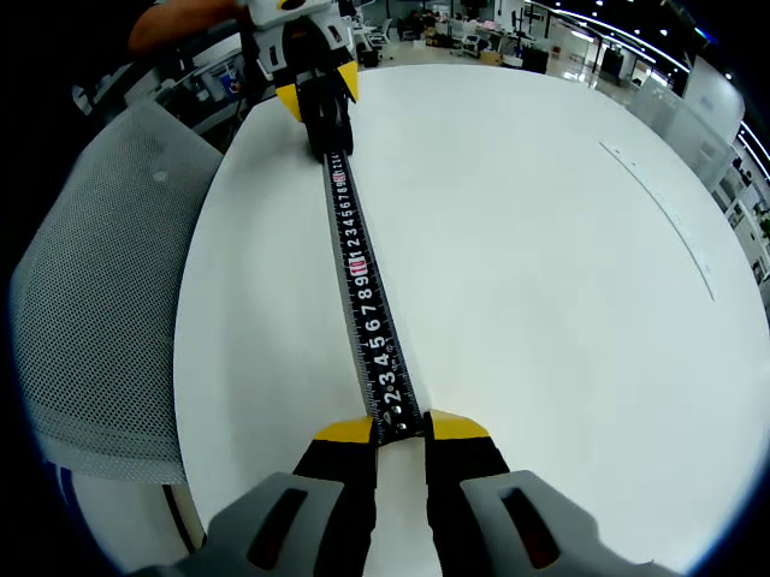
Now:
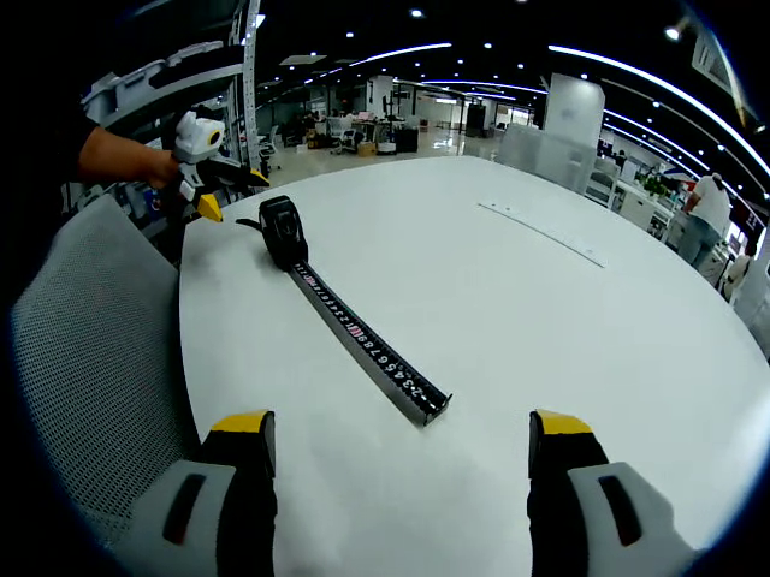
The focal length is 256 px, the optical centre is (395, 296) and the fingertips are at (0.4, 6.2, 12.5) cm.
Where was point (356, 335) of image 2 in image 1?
[355, 274]
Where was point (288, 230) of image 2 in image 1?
[321, 110]
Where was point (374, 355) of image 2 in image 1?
[364, 311]
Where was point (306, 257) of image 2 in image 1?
[349, 148]
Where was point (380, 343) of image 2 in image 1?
[381, 296]
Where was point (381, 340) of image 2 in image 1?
[383, 293]
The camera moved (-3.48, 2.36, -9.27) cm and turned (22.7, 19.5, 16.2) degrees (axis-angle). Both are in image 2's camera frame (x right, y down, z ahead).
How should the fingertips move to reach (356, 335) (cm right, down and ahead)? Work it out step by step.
Match in image 1: (355, 274)
Lens distortion: small
Corrected for the turn = (355, 274) rotated by (-22.7, -19.5, -16.2) degrees = (262, 411)
Disparity in x = 262 - 356 = -94 px
Pixels from centre = 262 - 395 = -133 px
Depth = (focal length · move right - pixels from centre · move ahead) / disparity = (256 · (-3.48) - (-133) · (-9.27)) / (-94) = (-890.88 - 1232.91) / (-94) = -2123.79 / (-94) = 22.6 cm
Right of the camera = (x - centre x) · depth / focal length = (356 - 395) · 22.6 / 256 = -3.4 cm
Down from the camera = (y - centre y) · depth / focal length = (335 - 296) · 22.6 / 256 = 3.4 cm
From the fingertips = (right, down, depth) - fingertips = (-3.4, 3.4, 22.6) - (0.4, 6.2, 12.5) = (-3.8, -2.8, 10.1) cm
Between the fingers? no
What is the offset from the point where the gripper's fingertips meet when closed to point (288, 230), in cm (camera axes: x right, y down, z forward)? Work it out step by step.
Match in image 1: (321, 110)
Lens distortion: too large to triangulate
Depth ≈ 29.2 cm
Right of the camera ≈ -13.4 cm
Down from the camera ≈ -8.3 cm
From the fingertips = (right, down, depth) - fingertips = (-13.4, -8.3, 29.2) - (0.4, 6.2, 12.5) = (-13.8, -14.5, 16.7) cm
Between the fingers? no
